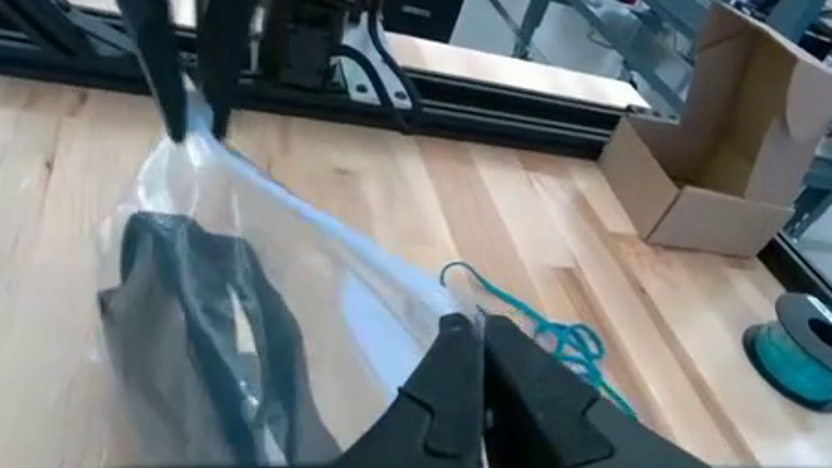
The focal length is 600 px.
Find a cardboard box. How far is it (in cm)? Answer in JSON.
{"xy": [702, 173], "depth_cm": 51.5}
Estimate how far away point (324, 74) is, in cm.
41.7
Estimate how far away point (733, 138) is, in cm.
47.1
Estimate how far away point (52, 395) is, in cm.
22.4
